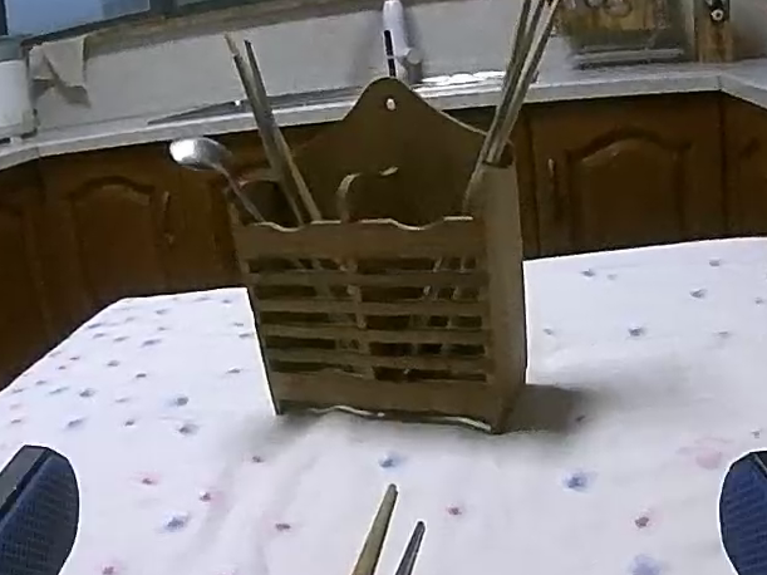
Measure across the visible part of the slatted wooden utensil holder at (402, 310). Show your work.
Real span ~ 19.1 cm
Edge pixels: (379, 80), (379, 413)
Apparent span = 413 - 80 = 333 px
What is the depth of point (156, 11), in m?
2.20
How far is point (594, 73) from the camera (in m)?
1.56
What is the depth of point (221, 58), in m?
2.03
